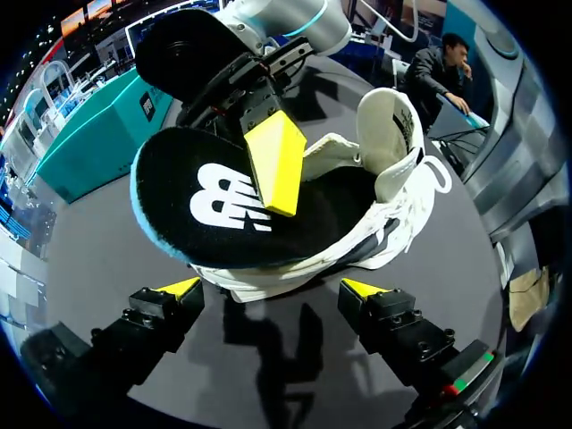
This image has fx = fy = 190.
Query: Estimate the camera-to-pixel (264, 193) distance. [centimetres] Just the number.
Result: 7.1
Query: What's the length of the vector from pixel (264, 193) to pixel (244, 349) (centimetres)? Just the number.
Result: 16.7
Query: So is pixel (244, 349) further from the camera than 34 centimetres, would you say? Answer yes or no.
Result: No.
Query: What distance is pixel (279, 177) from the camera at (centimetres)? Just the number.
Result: 7.2
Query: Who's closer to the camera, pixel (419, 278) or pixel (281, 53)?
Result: pixel (281, 53)
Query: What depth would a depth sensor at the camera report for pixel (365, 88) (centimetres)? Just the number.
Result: 42.8
